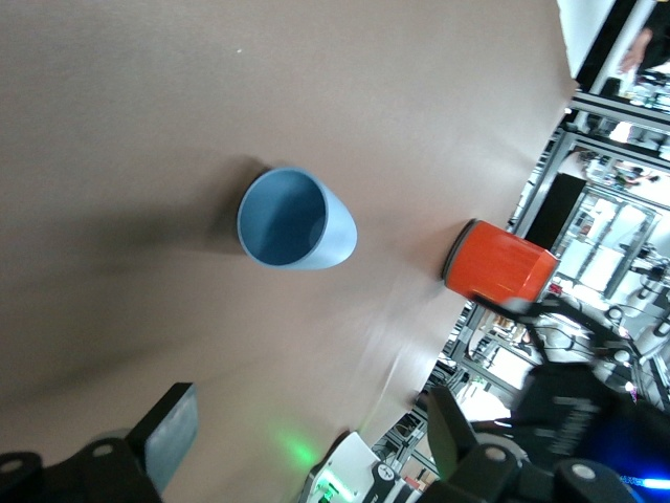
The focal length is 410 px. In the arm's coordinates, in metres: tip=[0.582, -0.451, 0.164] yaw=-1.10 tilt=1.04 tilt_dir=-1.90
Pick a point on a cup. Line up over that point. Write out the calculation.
Cup: at (284, 220)
Spot straight below the gripper: (104, 240)
Error right in the picture ≈ 0.137 m
Error up in the picture ≈ -0.070 m, ignoring height (the point only appears above the landing spot because of the viewpoint)
Picture right, in the arm's axes = (cos(yaw), sin(yaw)) = (cos(-1.10), sin(-1.10)) = (0.454, -0.891)
Picture up, in the arm's axes = (-sin(yaw), cos(yaw)) = (0.891, 0.454)
Move = error right × picture right + error up × picture up = 0.137 × (0.454, -0.891) + (-0.070) × (0.891, 0.454) = (0.000, -0.154) m
New position = tip + move = (0.582, -0.451) + (0.000, -0.154) = (0.582, -0.605) m
Length of the move = √(0.000² + (-0.154)²) = 0.154 m
Lined up before the move (within 0.02 m)? 0.154 ≥ 0.02, so no
